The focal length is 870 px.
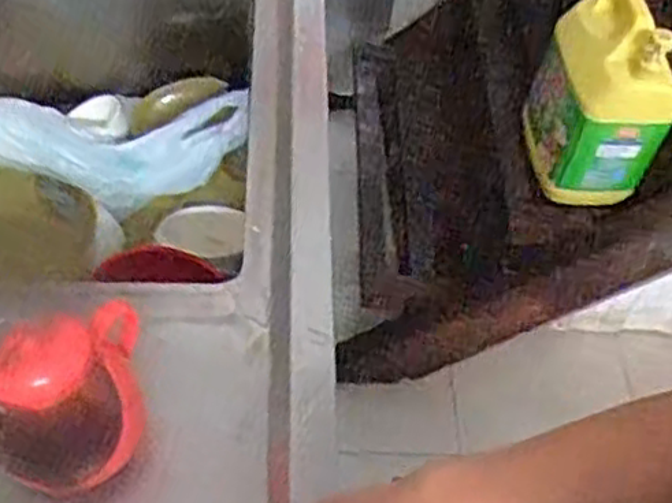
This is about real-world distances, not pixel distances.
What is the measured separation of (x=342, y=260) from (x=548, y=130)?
449mm

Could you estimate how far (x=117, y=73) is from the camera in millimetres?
1204

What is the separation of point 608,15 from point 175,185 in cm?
60.8

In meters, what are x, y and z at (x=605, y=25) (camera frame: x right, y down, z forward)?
(0.353, -0.297, 1.162)

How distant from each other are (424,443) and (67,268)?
843mm

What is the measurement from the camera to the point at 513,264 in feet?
4.57

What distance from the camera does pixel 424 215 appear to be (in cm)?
146.6

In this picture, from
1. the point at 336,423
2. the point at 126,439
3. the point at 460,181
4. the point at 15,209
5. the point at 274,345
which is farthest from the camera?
the point at 336,423

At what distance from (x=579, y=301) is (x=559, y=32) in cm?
41.3

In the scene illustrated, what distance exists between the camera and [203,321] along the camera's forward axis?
66.3 cm

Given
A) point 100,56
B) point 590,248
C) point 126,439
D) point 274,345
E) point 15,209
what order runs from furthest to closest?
point 590,248, point 100,56, point 15,209, point 274,345, point 126,439

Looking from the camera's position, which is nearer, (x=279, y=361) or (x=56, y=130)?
(x=279, y=361)

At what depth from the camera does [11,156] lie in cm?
103.5

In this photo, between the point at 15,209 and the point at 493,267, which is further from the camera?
the point at 493,267

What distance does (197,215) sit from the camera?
1.05 m

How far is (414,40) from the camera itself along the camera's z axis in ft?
5.65

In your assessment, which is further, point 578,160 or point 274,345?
point 578,160

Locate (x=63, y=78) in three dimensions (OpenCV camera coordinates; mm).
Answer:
(-386, -246, 1224)

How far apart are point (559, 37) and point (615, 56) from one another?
0.13 meters

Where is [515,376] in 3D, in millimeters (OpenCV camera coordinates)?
(315, 220, 1552)

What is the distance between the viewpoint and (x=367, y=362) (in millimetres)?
1537

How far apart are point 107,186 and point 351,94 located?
3.098ft

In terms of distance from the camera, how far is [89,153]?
103.0cm
